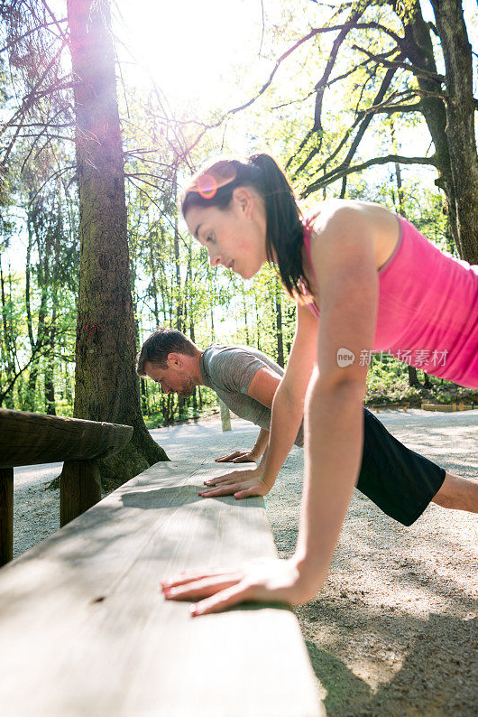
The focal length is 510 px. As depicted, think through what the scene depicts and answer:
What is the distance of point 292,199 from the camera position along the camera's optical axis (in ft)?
4.51

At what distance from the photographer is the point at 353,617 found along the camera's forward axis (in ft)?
6.66

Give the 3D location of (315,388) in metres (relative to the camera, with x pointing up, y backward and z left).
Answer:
(-0.06, -1.04, -0.16)

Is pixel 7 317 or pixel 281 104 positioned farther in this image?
pixel 7 317

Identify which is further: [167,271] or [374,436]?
[167,271]

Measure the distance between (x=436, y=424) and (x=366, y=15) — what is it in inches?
313

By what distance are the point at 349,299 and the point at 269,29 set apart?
1044cm

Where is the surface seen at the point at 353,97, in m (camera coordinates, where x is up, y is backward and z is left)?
(6.06, -11.84, -2.66)

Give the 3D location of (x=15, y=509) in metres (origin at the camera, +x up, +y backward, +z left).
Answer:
(-1.34, -4.52, 1.98)

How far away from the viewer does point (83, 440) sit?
5.96 feet

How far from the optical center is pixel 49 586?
3.41 feet

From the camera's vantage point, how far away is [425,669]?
1.60 meters

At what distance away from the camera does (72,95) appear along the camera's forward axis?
5319mm

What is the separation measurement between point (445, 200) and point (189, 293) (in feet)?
38.2

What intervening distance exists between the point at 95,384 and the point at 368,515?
2734 millimetres

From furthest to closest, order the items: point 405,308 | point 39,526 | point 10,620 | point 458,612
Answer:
point 39,526, point 458,612, point 405,308, point 10,620

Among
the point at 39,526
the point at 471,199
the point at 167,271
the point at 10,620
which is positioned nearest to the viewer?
the point at 10,620

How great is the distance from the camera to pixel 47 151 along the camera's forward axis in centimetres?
600

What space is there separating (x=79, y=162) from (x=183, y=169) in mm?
2095

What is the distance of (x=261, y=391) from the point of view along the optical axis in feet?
8.27

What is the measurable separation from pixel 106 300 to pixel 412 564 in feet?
11.8

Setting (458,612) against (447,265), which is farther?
(458,612)

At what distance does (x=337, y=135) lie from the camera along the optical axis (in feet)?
40.9
